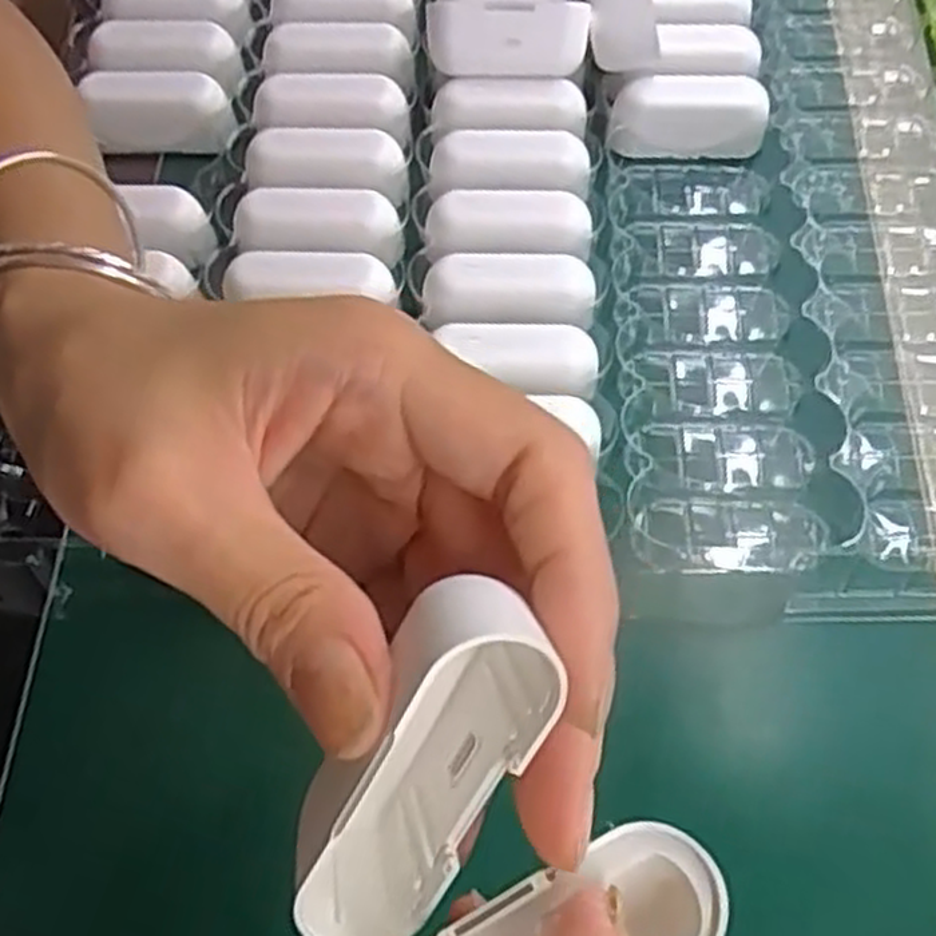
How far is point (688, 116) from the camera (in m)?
0.389
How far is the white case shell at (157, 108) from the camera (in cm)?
40.4
